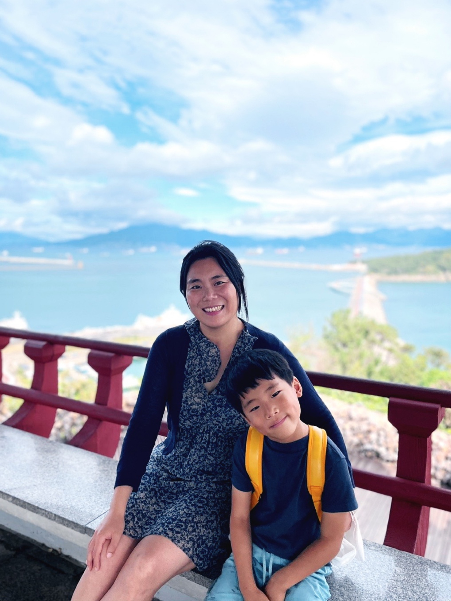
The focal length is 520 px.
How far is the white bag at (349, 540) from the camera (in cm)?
133.0
